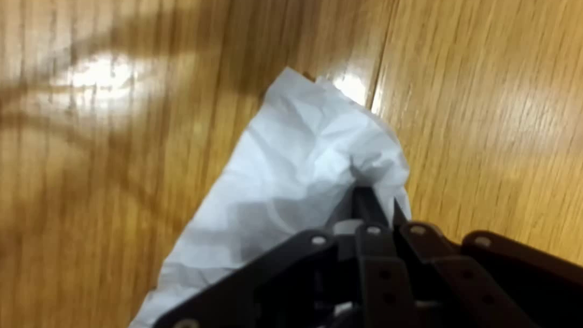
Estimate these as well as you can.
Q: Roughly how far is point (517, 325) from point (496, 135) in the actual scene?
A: about 0.127 metres
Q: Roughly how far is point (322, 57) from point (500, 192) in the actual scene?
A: about 0.112 metres
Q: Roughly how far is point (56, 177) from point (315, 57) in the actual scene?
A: about 0.108 metres
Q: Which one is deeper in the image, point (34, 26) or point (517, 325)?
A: point (34, 26)
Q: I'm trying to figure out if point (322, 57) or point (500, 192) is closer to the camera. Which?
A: point (322, 57)
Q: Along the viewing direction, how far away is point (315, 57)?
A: about 0.157 metres
